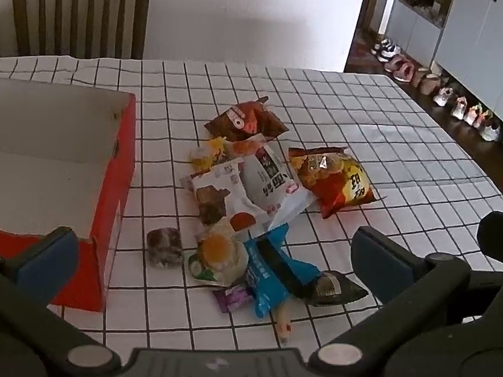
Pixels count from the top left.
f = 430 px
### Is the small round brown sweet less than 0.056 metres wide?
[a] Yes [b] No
a

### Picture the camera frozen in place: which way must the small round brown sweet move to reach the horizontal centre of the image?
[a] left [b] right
b

